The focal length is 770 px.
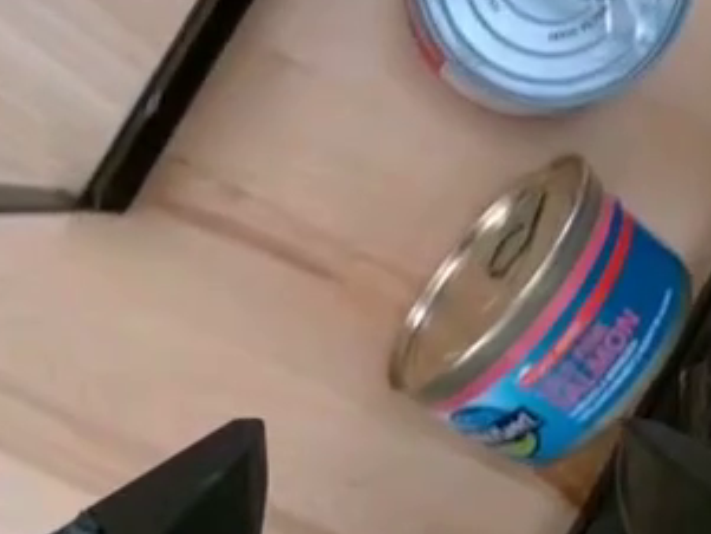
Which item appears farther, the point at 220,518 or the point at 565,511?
the point at 565,511

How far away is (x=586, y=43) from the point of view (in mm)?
240

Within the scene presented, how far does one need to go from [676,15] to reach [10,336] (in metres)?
0.246

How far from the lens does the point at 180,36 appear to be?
234 mm

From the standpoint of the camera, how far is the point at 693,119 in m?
0.271

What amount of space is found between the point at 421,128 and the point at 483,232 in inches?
1.67

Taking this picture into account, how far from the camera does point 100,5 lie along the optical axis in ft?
0.720

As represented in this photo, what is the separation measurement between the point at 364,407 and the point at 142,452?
0.082 m

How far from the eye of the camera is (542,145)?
271 mm

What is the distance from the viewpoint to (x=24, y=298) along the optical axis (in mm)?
272

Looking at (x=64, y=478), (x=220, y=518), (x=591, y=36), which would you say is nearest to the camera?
(x=220, y=518)

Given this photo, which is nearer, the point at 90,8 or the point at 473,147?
the point at 90,8

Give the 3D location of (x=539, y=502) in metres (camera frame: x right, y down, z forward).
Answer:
(0.069, 0.088, 0.282)

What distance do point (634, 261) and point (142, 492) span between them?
15.7cm

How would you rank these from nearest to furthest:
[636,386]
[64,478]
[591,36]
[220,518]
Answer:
[220,518] < [636,386] < [591,36] < [64,478]

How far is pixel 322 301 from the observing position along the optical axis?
10.79 inches

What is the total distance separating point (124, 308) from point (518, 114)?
14.9cm

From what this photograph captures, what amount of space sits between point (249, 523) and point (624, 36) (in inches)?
8.06

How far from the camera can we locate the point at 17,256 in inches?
10.64

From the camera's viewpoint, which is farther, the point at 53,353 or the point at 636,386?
the point at 53,353

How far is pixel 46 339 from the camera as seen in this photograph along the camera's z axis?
0.273 m

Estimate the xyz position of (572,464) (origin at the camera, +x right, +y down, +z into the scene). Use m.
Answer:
(0.081, 0.074, 0.281)

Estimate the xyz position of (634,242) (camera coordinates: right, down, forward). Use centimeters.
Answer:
(7.4, -0.6, 20.4)
